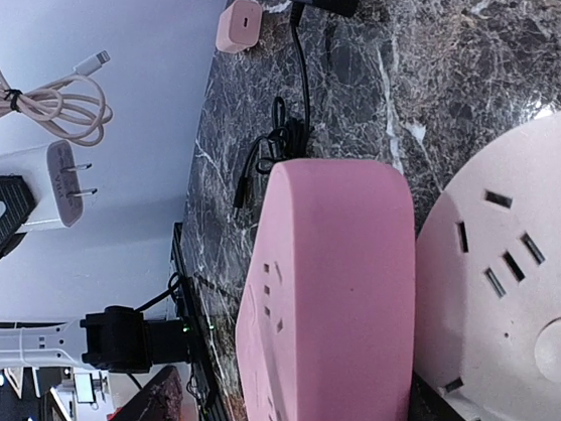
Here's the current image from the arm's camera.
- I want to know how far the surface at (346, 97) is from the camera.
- Its depth is about 16.6 centimeters.
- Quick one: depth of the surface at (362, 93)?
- Somewhere near 15.6 centimeters.
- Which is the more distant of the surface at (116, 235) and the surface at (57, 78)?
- The surface at (116, 235) is further.
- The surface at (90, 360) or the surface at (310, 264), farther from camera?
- That would be the surface at (90, 360).
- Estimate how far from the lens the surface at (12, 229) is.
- Looks like 13.1 centimeters.
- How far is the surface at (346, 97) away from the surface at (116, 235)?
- Best guess: 52.7 centimeters.
